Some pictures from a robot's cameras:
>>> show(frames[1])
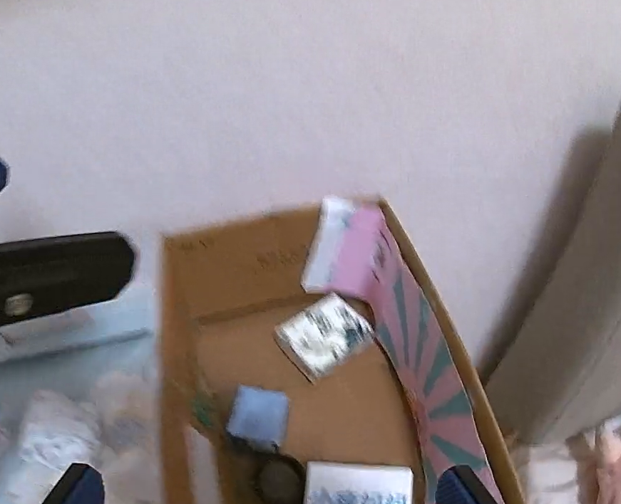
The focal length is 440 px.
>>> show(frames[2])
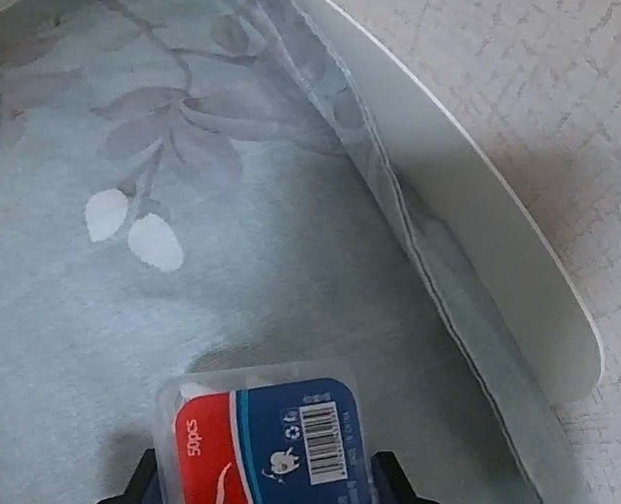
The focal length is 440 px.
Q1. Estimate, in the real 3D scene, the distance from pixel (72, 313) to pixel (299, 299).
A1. The distance is about 7.5 centimeters.

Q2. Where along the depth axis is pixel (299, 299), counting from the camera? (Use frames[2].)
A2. Its depth is about 13.7 centimeters.

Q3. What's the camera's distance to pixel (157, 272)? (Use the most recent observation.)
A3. Close to 13.6 centimeters.

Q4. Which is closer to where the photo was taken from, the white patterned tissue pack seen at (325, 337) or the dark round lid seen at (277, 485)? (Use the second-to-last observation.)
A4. The dark round lid, it seems.

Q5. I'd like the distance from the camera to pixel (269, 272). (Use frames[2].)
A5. 14.0 centimeters or so.

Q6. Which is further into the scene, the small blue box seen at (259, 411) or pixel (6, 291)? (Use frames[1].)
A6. Farther: the small blue box seen at (259, 411)

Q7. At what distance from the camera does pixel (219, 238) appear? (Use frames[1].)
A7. Roughly 30.9 centimeters from the viewpoint.

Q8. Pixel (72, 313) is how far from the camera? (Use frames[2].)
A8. I'd estimate 12.7 centimeters.

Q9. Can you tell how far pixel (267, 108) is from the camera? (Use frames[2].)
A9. I'd estimate 16.7 centimeters.

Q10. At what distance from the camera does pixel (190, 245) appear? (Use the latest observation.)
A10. I'd estimate 14.1 centimeters.

